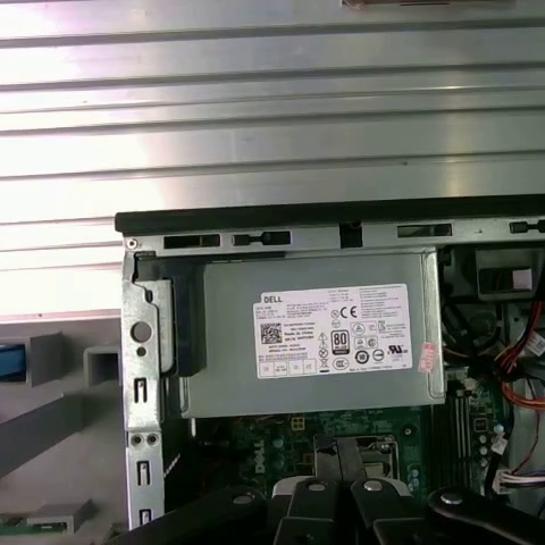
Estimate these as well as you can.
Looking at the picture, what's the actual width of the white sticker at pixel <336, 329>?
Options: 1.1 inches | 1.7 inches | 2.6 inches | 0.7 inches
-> 1.7 inches
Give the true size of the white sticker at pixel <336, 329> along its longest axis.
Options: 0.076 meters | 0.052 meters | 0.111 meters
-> 0.076 meters
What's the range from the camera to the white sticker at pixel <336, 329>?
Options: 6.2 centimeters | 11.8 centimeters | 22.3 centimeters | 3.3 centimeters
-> 22.3 centimeters
